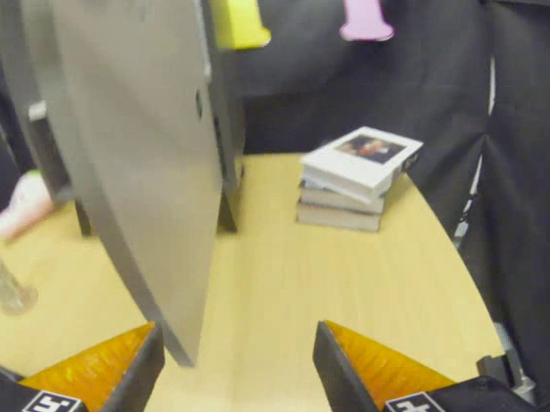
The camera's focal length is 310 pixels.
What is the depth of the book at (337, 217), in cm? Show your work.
Real size ≈ 16.3 cm
Edge pixels: (297, 212), (379, 224)
Size in pixels = √((379 − 297)² + (224 − 212)²) = 83 px
Depth = focal length × real size ÷ size in pixels = 310 × 16.3 ÷ 83 = 60.9 cm
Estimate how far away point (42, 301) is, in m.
0.48
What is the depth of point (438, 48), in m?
0.67
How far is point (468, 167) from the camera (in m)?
0.86
